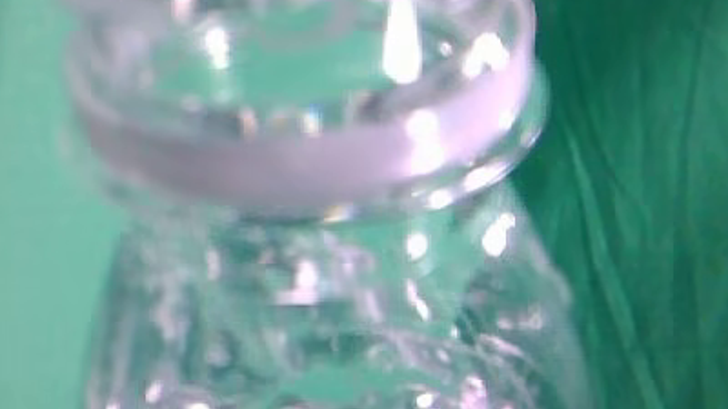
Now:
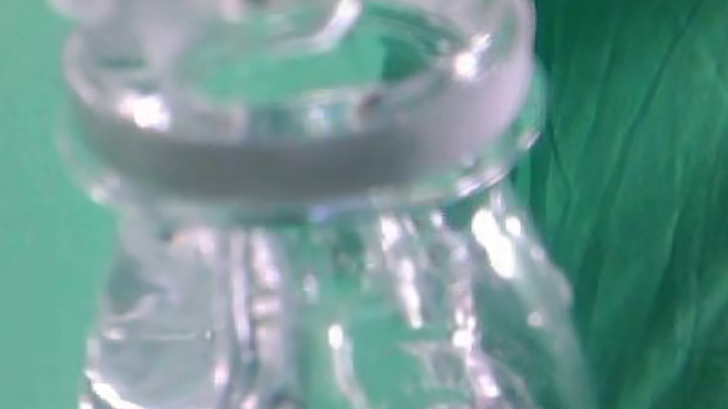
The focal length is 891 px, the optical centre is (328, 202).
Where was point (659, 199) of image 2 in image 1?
out of view
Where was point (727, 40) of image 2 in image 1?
out of view
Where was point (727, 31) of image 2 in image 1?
out of view
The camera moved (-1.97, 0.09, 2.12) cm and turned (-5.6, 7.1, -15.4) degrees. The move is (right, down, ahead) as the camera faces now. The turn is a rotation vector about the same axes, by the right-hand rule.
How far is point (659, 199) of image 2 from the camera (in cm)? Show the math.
In image 1: out of view, so can't triangulate
Depth ~ 41.2 cm
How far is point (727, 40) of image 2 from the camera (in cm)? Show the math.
In image 1: out of view, so can't triangulate
Depth ~ 41.2 cm
